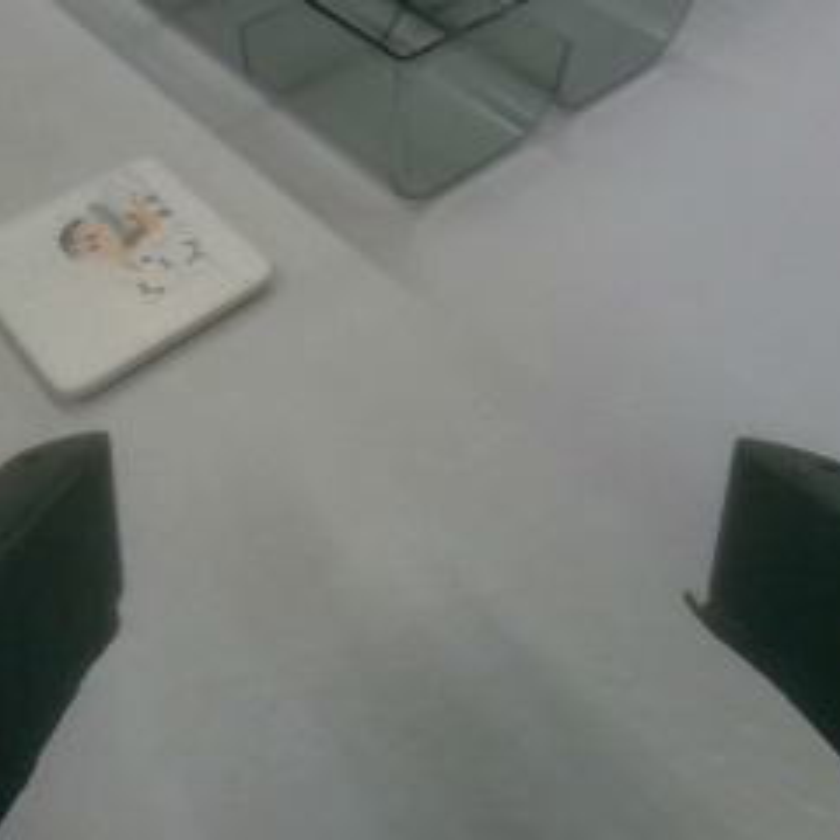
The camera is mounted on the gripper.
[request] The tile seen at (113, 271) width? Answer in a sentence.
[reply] The tile seen at (113, 271) measures 2.3 inches across.
